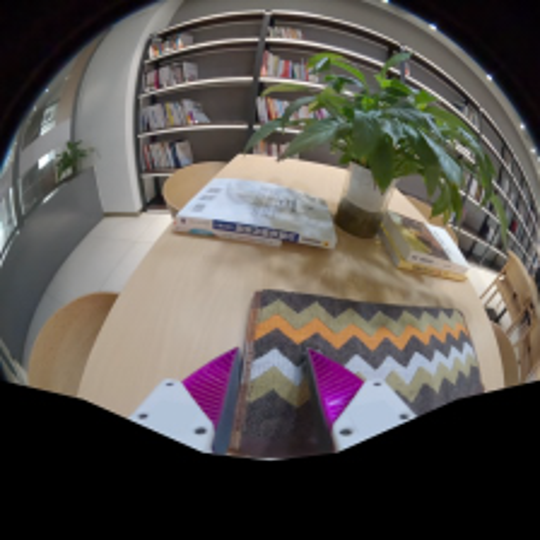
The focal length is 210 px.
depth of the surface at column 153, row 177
The surface at column 153, row 177 lies at roughly 72.2 inches from the camera.
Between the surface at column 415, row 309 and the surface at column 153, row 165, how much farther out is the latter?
Relative to the surface at column 415, row 309, the surface at column 153, row 165 is further back by 54.3 inches.
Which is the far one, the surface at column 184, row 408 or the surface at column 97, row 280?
Looking at the surface at column 184, row 408 and the surface at column 97, row 280, the one further back is the surface at column 97, row 280.
